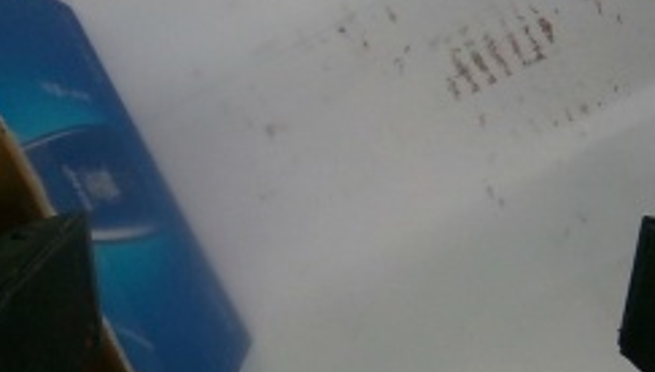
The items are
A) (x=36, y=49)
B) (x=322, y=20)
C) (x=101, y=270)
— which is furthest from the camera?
(x=322, y=20)

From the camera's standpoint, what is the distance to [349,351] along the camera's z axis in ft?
1.263

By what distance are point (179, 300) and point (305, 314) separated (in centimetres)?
10.9

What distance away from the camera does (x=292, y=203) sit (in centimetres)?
37.6

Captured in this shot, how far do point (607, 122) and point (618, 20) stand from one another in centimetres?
6.2

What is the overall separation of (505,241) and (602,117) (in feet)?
0.319

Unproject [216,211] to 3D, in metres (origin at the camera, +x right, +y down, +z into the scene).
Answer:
(-0.072, 0.017, 0.376)

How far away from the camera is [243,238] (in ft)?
1.240

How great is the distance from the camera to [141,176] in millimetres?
332

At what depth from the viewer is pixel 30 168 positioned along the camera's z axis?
213 mm

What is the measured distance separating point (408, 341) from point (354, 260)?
0.212 ft

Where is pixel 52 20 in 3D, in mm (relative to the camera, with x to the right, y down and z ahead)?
(-153, -92, 318)

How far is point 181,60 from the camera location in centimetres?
36.9

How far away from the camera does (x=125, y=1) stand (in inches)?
14.39

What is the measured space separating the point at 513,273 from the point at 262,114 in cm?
19.0

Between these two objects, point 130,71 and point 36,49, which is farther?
point 130,71

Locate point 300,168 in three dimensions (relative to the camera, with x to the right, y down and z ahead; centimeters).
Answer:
(-1.8, -1.1, 37.4)

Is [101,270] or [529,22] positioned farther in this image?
[529,22]

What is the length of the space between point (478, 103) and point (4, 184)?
10.85 inches

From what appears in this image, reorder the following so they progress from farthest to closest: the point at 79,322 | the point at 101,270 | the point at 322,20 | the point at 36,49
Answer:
the point at 322,20, the point at 36,49, the point at 101,270, the point at 79,322

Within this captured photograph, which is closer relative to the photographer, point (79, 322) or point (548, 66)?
point (79, 322)

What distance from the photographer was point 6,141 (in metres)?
0.210

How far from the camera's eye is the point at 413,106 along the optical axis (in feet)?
1.218
